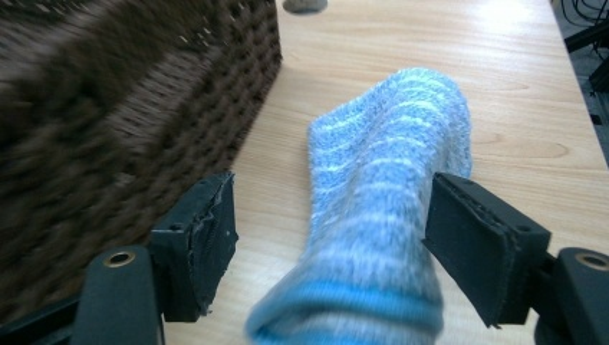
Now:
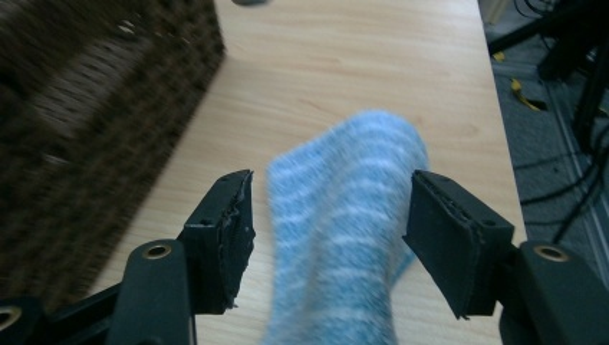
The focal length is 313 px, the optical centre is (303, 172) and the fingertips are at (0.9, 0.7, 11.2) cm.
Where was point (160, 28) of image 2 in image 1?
[228, 35]
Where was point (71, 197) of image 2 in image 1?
[136, 216]
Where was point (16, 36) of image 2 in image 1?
[100, 42]
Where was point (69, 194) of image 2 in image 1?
[135, 214]
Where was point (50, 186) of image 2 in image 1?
[119, 205]
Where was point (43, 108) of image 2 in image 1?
[118, 122]
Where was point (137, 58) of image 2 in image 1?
[206, 67]
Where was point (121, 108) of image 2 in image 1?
[188, 120]
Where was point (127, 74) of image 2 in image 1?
[196, 83]
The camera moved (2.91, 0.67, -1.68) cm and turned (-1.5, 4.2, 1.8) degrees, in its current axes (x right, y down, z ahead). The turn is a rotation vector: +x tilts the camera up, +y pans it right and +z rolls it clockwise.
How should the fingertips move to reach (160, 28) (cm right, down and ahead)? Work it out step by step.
Match in image 1: (228, 35)
Lens distortion: small
Corrected for the turn = (228, 35) rotated by (1.5, -4.2, -1.8) degrees = (198, 25)
Disparity in x = 198 - 160 = 38 px
Pixels from centre = 198 - 303 = -105 px
Depth = (focal length * move right - pixels from centre * move ahead) / disparity = (313 * 2.91 - (-105) * (-1.68)) / 38 = (910.83 - 176.4) / 38 = 734.43 / 38 = 19.3 cm
Right of the camera = (x - centre x) * depth / focal length = (160 - 303) * 19.3 / 313 = -8.8 cm
Down from the camera = (y - centre y) * depth / focal length = (28 - 172) * 19.3 / 313 = -8.9 cm
From the fingertips = (right, down, depth) - fingertips = (-8.8, -8.9, 19.3) - (0.9, 0.7, 11.2) = (-9.7, -9.6, 8.1) cm
Between the fingers? no
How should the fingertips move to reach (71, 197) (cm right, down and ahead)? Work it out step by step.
Match in image 1: (136, 216)
Lens distortion: small
Corrected for the turn = (136, 216) rotated by (1.5, -4.2, -1.8) degrees = (107, 215)
Disparity in x = 107 - 71 = 36 px
Pixels from centre = 107 - 303 = -196 px
Depth = (focal length * move right - pixels from centre * move ahead) / disparity = (313 * 2.91 - (-196) * (-1.68)) / 36 = (910.83 - 329.28) / 36 = 581.55 / 36 = 16.2 cm
Right of the camera ~ -12.2 cm
Down from the camera ~ 1.3 cm
From the fingertips = (right, down, depth) - fingertips = (-12.2, 1.3, 16.2) - (0.9, 0.7, 11.2) = (-13.1, 0.6, 5.0) cm
Between the fingers? no
